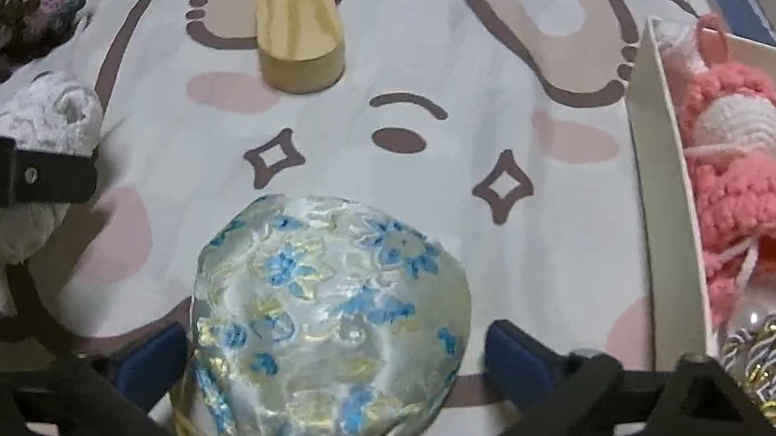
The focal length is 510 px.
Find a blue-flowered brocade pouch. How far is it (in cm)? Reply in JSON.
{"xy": [330, 328], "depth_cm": 12.3}
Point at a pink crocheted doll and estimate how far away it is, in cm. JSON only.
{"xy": [740, 163], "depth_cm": 15.2}
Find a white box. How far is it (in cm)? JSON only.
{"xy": [645, 136], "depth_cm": 19.4}
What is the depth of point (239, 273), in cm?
13.3
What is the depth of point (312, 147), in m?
0.22
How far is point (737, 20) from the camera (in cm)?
26.4
